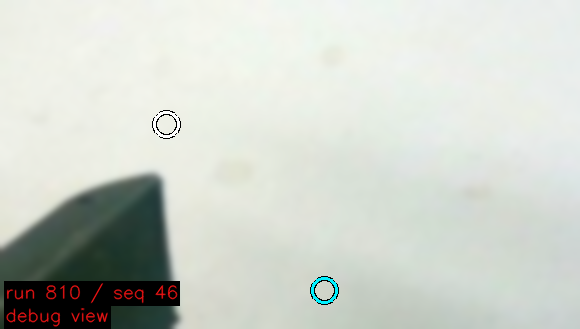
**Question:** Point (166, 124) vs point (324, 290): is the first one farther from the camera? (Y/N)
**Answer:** Y

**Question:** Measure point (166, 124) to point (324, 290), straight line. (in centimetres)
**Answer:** 6.7cm

